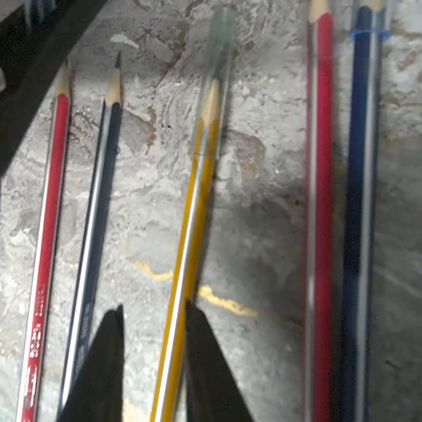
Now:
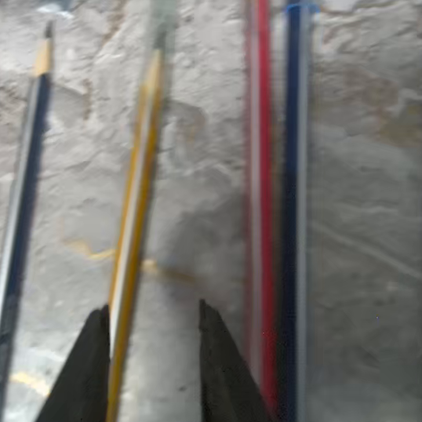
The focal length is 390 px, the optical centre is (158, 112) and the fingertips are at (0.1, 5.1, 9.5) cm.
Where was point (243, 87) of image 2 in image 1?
[304, 118]
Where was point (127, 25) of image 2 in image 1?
[189, 53]
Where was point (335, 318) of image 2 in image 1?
[404, 379]
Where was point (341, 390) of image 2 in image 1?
out of view
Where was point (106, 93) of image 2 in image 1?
[168, 121]
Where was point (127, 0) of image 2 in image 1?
[189, 28]
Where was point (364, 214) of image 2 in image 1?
out of view
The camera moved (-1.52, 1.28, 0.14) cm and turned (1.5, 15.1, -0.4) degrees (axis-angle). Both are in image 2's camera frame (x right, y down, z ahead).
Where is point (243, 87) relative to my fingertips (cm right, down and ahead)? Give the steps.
In image 1: (304, 118)
Lens distortion: small
Corrected for the turn = (304, 118) rotated by (-1.5, -15.1, 0.4) degrees = (195, 128)
Parallax in x = 195 - 243 = -48 px
Pixels from centre = 195 - 158 = 37 px
Depth = (focal length · move right - pixels from centre · move ahead) / parallax = (390 · (-1.52) - 37 · 0.14) / (-48) = (-592.8 - 5.18) / (-48) = -597.98 / (-48) = 12.5 cm
Right of the camera = (x - centre x) · depth / focal length = (243 - 158) · 12.5 / 390 = 2.7 cm
Down from the camera = (y - centre y) · depth / focal length = (87 - 112) · 12.5 / 390 = -0.8 cm
From the fingertips = (right, down, depth) - fingertips = (2.7, -0.8, 12.5) - (0.1, 5.1, 9.5) = (2.6, -5.9, 3.0) cm
If I closed now, would that point be between the fingertips? no
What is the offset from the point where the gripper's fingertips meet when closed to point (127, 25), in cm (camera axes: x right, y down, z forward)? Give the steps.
In image 1: (189, 53)
Lens distortion: small
Corrected for the turn = (189, 53) rotated by (-1.5, -15.1, 0.4) degrees = (86, 63)
Parallax in x = 86 - 127 = -41 px
Pixels from centre = 86 - 158 = -72 px
Depth = (focal length · move right - pixels from centre · move ahead) / parallax = (390 · (-1.52) - (-72) · 0.14) / (-41) = (-592.8 - (-10.08)) / (-41) = -582.72 / (-41) = 14.2 cm
Right of the camera ≈ -1.1 cm
Down from the camera ≈ -2.9 cm
From the fingertips = (right, down, depth) - fingertips = (-1.1, -2.9, 14.2) - (0.1, 5.1, 9.5) = (-1.2, -8.0, 4.7) cm
If I closed now, would that point be between the fingertips? no
